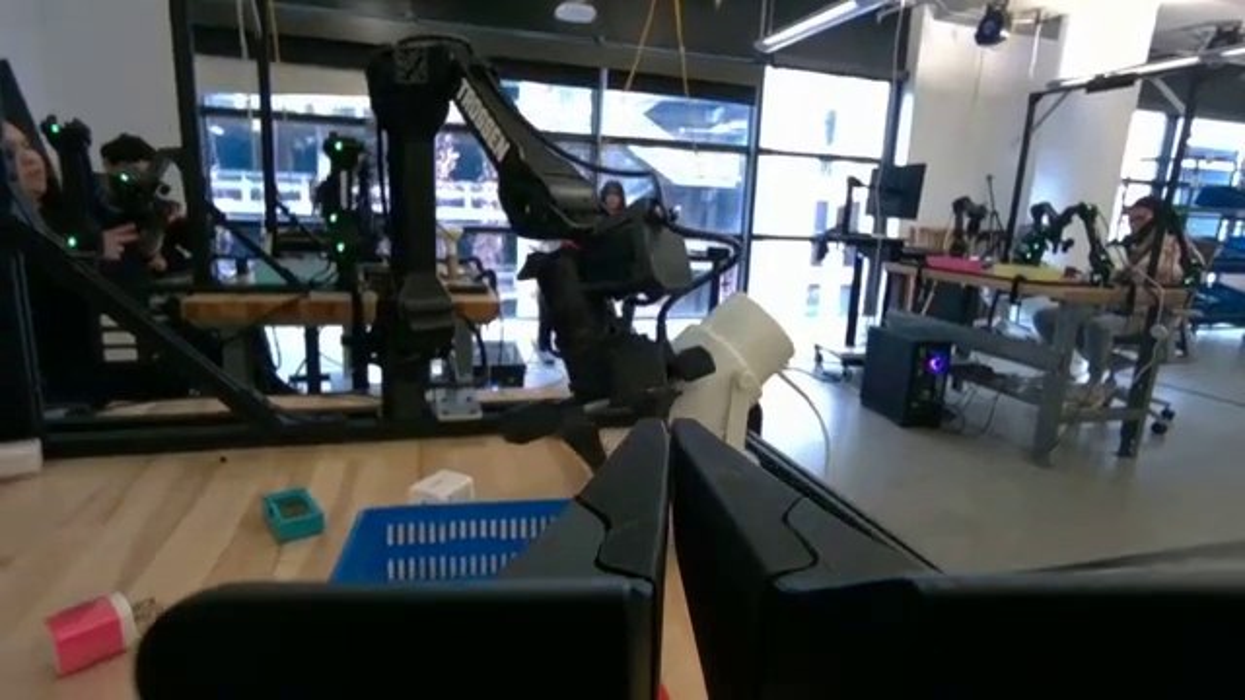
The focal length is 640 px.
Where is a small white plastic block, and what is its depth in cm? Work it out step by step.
Location: (448, 487)
Opposite edges: (411, 487), (473, 487)
Size in the image = 473 - 411 = 62 px
Physical size: about 5.2 cm
Distance from the camera = focal length * physical size / size in the image = 640 * 5.2 / 62 = 53.7 cm
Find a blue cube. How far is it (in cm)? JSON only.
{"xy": [292, 508], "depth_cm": 53.1}
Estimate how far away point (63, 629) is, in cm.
34.8
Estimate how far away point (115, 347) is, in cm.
156.7
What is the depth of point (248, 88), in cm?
340.7
